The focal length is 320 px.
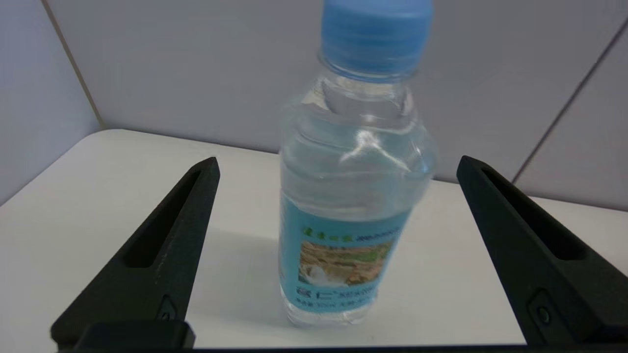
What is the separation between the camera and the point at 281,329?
7.46 inches

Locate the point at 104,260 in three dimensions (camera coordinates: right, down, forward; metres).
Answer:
(-0.144, 0.054, 0.211)

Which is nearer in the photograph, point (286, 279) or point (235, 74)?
point (286, 279)

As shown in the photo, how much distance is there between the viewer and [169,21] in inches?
9.26

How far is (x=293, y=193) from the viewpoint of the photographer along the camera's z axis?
0.398 feet

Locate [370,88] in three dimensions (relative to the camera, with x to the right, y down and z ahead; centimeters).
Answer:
(4.1, -7.3, 24.8)

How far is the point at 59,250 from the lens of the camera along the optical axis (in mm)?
213

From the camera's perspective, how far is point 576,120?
241 millimetres

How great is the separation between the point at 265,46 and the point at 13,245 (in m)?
0.22

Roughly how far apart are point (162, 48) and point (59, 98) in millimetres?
104

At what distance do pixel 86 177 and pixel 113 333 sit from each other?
10.32 inches

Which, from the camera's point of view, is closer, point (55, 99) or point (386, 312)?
point (386, 312)

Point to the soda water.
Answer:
[351,196]

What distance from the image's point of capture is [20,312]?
18.3cm

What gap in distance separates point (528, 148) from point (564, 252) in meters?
0.22

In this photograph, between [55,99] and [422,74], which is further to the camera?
[55,99]

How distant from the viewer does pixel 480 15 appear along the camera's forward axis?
0.20 metres

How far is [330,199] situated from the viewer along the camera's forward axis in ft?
0.38
